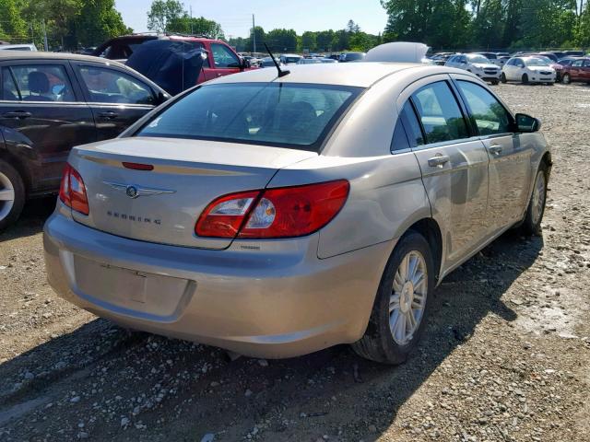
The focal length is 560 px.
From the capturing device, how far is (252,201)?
2.44 metres

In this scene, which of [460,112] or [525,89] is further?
[525,89]

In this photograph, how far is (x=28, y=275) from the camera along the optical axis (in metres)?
4.47

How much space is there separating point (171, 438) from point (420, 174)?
1841 mm

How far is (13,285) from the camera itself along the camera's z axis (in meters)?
4.28

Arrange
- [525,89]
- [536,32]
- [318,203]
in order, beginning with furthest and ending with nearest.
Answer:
[536,32] > [525,89] > [318,203]

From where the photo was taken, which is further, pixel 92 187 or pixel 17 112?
pixel 17 112

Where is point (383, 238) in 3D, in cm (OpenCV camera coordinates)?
(43, 8, 273)

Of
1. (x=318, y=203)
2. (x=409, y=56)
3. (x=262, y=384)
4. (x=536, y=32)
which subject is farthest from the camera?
(x=536, y=32)

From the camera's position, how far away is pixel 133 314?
8.68ft

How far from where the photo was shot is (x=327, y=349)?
130 inches

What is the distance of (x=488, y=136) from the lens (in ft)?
13.5

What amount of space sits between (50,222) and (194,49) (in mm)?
7500

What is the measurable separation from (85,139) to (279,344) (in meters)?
4.39

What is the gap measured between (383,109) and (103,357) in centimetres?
211

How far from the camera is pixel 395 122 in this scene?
3107 mm

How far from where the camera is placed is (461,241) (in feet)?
12.2

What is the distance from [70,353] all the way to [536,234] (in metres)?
4.33

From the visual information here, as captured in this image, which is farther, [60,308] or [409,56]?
[409,56]

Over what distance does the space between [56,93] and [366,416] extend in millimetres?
4840

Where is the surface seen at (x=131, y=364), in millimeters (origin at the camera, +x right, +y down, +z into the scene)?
(-915, 802, 3158)

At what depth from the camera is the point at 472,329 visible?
3.61 meters

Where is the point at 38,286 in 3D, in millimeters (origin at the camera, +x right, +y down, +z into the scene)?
(-1933, 496, 4250)
